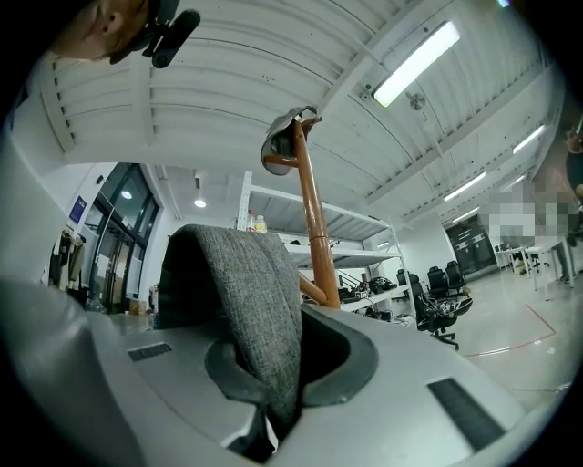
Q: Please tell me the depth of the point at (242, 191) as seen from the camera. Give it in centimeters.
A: Around 84.7 centimeters.
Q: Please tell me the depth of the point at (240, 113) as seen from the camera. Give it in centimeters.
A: Around 118.0 centimeters.
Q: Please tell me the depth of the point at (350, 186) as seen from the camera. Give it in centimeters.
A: Around 245.6 centimeters.
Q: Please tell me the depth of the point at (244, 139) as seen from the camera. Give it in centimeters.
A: Around 147.9 centimeters.
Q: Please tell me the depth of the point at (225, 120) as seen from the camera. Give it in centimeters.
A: Around 122.2 centimeters.
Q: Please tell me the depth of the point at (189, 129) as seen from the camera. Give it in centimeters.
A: Around 118.9 centimeters.
